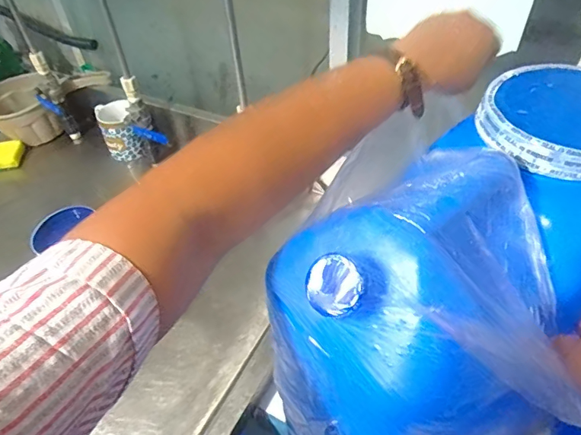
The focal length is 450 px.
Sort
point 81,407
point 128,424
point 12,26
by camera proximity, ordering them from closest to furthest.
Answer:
point 81,407
point 128,424
point 12,26

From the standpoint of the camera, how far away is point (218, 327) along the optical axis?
2.186 feet

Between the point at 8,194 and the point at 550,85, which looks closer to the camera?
the point at 550,85

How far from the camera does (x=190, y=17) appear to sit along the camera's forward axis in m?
0.878

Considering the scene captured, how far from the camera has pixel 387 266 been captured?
0.859 ft

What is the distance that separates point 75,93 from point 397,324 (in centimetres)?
94.8

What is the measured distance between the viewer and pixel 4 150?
3.183ft

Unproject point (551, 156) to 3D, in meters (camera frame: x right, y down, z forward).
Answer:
(0.185, -0.044, 0.329)

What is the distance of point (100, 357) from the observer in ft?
0.714

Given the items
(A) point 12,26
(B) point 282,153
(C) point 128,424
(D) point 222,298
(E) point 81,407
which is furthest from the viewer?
(A) point 12,26

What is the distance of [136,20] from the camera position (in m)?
0.920

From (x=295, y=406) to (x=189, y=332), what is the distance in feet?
1.087

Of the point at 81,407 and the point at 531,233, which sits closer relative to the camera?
the point at 81,407

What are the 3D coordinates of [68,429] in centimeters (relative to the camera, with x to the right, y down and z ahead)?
(-10.6, 10.1, 21.2)

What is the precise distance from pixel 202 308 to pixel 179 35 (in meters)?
0.573

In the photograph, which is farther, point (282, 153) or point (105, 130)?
point (105, 130)

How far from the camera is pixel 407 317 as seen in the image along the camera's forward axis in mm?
261

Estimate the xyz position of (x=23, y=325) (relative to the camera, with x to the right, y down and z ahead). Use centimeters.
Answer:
(-12.3, 4.9, 20.3)

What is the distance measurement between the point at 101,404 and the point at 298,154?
191 mm

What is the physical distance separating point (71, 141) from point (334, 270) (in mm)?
982

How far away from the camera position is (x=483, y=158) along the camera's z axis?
0.319 metres

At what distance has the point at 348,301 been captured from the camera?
255 millimetres

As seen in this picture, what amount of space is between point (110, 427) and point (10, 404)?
1.493 ft
